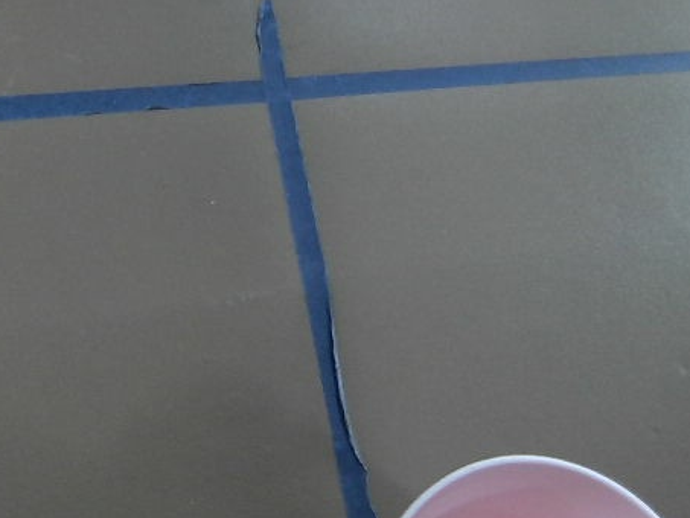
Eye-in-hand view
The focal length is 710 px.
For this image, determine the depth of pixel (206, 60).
10.9 in
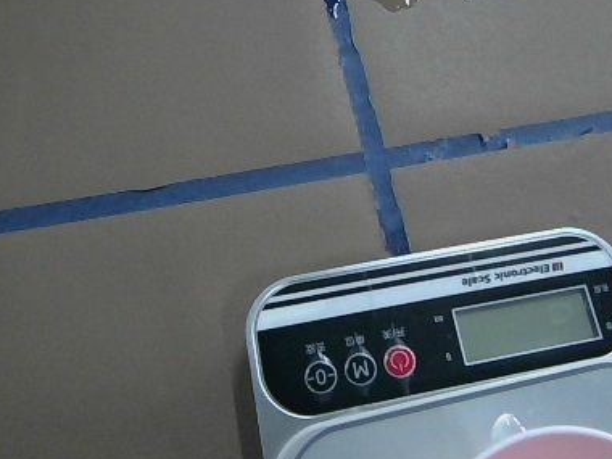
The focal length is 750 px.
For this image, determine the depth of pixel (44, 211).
12.4 in
